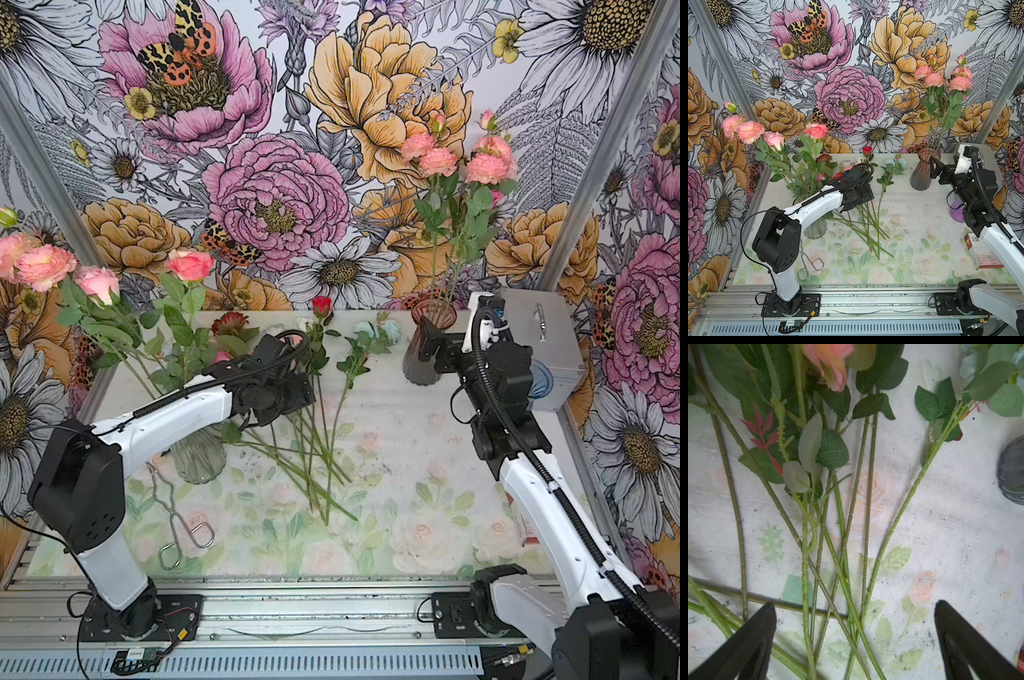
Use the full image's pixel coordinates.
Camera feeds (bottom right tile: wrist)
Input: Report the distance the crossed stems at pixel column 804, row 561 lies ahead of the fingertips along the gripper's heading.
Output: Around 6.5 cm to go.
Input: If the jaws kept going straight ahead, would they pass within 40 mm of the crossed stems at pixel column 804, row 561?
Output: no
